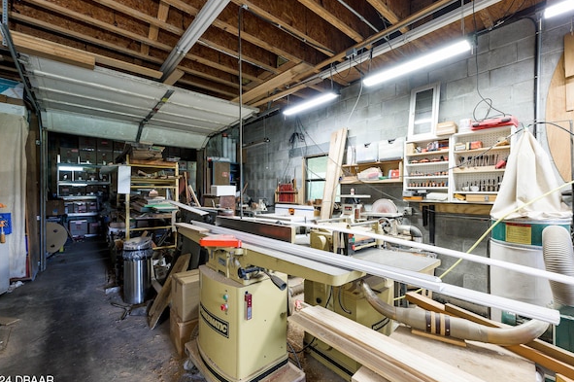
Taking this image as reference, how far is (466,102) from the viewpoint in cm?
306

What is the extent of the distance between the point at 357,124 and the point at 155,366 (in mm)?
4018

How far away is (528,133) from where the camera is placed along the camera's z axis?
2150 millimetres

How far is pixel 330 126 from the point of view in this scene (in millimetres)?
4634

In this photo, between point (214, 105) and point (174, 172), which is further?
point (174, 172)

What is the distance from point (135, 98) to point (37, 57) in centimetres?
107

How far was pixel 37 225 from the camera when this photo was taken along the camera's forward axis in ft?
13.0

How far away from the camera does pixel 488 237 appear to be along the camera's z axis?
2865 mm

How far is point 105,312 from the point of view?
2697 millimetres

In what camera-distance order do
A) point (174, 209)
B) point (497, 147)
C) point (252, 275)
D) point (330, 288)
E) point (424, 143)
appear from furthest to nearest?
point (174, 209) > point (424, 143) > point (497, 147) > point (330, 288) > point (252, 275)

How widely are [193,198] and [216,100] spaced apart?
217 cm

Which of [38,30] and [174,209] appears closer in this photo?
[38,30]

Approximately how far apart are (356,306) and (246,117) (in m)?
3.52

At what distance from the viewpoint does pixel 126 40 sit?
287cm

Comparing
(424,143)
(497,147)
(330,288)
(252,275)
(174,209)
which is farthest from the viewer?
(174,209)

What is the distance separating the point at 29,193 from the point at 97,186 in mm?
2700

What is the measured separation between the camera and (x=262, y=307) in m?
1.56

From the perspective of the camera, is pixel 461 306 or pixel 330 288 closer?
pixel 330 288

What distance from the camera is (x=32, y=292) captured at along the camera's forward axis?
321cm

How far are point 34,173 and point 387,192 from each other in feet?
17.7

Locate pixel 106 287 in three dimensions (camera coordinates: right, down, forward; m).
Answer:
(-2.43, 1.30, 3.34)

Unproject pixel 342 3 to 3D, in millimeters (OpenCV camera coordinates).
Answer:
(515, -1746, 2330)

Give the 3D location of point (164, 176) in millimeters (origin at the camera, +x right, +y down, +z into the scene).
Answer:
(-2104, -249, 4275)
